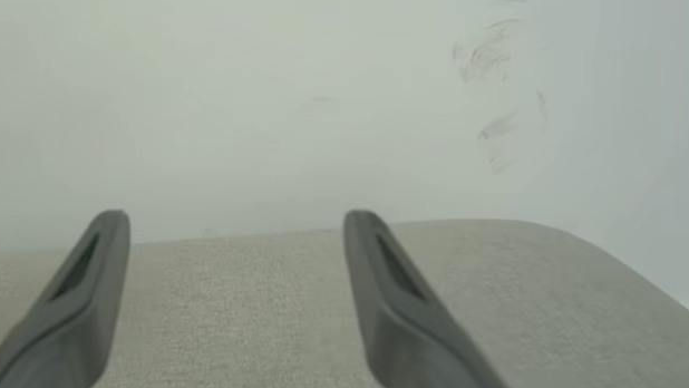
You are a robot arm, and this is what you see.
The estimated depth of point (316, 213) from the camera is 0.679 m.
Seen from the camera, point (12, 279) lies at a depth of 0.379 m.
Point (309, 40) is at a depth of 0.596 m.
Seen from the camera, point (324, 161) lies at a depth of 0.655 m.
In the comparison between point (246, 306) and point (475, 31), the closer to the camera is point (246, 306).
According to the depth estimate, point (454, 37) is 0.636 m from the camera.
